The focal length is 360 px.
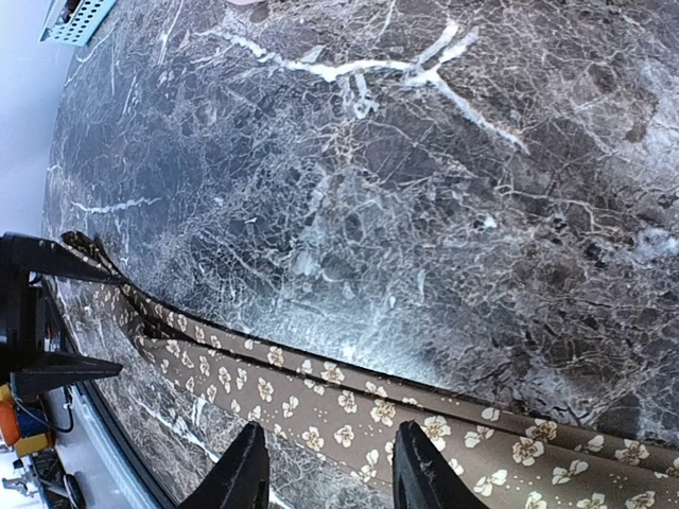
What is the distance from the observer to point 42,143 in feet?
1.743

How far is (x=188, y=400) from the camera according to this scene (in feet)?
0.708

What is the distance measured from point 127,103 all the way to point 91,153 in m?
0.108

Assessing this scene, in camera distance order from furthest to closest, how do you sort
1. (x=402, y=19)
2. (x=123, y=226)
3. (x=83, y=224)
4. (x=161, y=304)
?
1. (x=83, y=224)
2. (x=123, y=226)
3. (x=161, y=304)
4. (x=402, y=19)

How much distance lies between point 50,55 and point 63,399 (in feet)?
2.119

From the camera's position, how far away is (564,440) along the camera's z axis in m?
0.089

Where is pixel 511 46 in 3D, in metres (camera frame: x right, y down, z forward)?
(0.062, -0.071, 0.099)

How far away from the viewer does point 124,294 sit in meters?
0.266

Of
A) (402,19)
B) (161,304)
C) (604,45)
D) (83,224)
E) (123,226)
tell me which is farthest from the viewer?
(83,224)

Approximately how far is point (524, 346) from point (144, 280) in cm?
24.7

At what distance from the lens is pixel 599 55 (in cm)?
8.1

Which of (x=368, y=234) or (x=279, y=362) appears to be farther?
(x=279, y=362)

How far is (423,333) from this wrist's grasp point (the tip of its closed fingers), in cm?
5.0

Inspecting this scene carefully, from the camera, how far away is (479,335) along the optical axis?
110mm

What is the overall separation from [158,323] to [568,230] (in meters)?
0.239

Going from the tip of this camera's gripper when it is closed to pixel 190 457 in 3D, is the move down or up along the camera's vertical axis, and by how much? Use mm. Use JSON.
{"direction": "down", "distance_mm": 94}

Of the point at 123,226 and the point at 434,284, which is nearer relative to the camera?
the point at 434,284

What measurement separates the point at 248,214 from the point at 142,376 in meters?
0.185

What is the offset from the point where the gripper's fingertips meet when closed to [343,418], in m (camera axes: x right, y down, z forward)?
(0.005, 0.014, 0.044)

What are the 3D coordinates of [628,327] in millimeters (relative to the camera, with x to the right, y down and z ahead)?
(89, 21, 81)

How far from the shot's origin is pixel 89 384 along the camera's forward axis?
36.7 cm

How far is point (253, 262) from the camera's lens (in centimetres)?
17.3

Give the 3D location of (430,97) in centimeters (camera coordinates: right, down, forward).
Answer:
(3.6, -5.7, 11.9)

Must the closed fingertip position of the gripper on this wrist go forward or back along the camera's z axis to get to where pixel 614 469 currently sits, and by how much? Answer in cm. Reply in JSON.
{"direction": "back", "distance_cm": 1.7}

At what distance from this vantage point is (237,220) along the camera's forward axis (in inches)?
7.10

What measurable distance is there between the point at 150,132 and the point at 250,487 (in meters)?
0.256

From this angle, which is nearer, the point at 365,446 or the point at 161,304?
the point at 365,446
